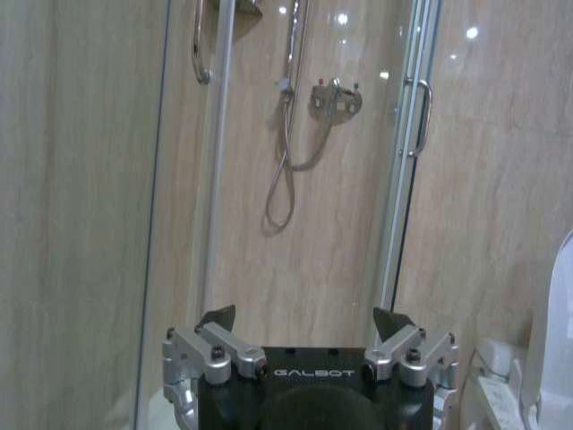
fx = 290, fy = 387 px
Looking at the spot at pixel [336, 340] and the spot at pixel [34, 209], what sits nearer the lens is the spot at pixel [34, 209].
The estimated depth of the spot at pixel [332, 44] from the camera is 1.174m.
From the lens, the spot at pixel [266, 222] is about 1.240m away.
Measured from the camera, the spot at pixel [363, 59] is 1.159m away.
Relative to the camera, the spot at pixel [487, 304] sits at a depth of 1.121m.
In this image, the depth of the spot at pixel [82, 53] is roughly 0.674m.
